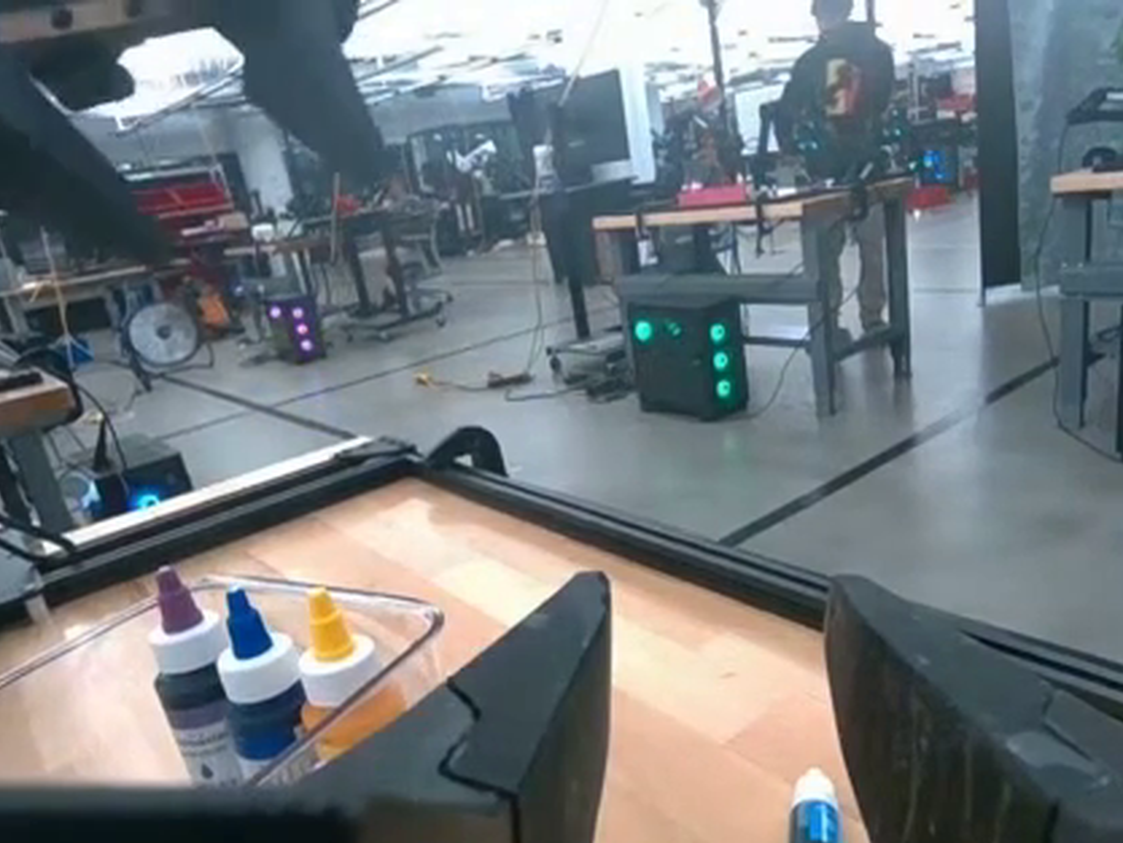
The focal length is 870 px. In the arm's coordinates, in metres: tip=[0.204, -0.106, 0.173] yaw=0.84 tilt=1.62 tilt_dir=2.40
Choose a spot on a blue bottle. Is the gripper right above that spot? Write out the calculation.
Blue bottle: at (259, 663)
Spot straight below the gripper: below the picture
Offset right in the picture: about -0.160 m
Offset up in the picture: about 0.178 m
Picture right, in the arm's axes = (cos(yaw), sin(yaw)) = (cos(0.84), sin(0.84)) = (0.667, 0.745)
Picture up, in the arm's axes = (-sin(yaw), cos(yaw)) = (-0.745, 0.667)
Move = offset right * picture right + offset up * picture up = -0.160 * (0.667, 0.745) + 0.178 * (-0.745, 0.667) = (-0.239, 0.000) m
New position = tip + move = (0.204, -0.106) + (-0.239, 0.000) = (-0.035, -0.106) m
Length of the move = sqrt((-0.239)^2 + 0.000^2) = 0.239 m
Lined up (within 0.02 m)? 0.239 >= 0.02, so no
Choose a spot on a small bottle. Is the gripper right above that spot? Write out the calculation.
Small bottle: at (814, 822)
Spot straight below the gripper: below the picture
Offset right in the picture: about 0.029 m
Offset up in the picture: about 0.159 m
Picture right, in the arm's axes = (cos(yaw), sin(yaw)) = (cos(0.84), sin(0.84)) = (0.667, 0.745)
Picture up, in the arm's axes = (-sin(yaw), cos(yaw)) = (-0.745, 0.667)
Move = offset right * picture right + offset up * picture up = 0.029 * (0.667, 0.745) + 0.159 * (-0.745, 0.667) = (-0.099, 0.128) m
New position = tip + move = (0.204, -0.106) + (-0.099, 0.128) = (0.105, 0.022) m
Length of the move = sqrt((-0.099)^2 + 0.128^2) = 0.162 m
Lined up (within 0.02 m)? 0.162 >= 0.02, so no
